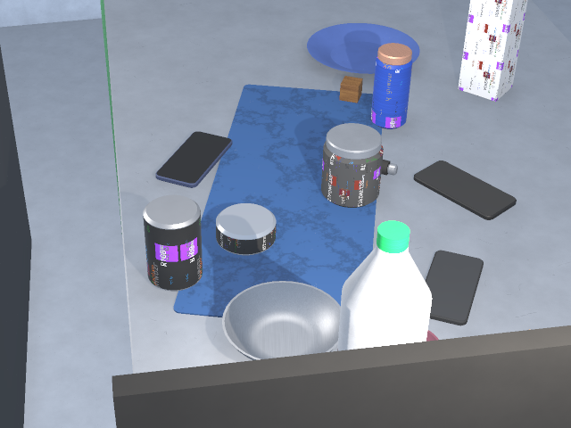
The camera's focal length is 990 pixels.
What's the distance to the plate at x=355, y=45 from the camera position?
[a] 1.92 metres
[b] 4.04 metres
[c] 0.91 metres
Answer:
a
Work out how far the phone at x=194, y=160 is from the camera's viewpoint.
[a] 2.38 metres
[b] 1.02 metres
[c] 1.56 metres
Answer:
c
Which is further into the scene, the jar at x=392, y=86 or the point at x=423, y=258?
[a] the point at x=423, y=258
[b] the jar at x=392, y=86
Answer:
b
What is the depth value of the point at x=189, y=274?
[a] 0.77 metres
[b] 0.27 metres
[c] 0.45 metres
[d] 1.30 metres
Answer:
d
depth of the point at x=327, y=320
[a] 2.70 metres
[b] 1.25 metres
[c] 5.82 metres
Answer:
b
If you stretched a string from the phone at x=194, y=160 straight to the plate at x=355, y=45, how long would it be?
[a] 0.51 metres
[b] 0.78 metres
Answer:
a
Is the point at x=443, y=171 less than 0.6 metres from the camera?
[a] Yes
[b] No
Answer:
b
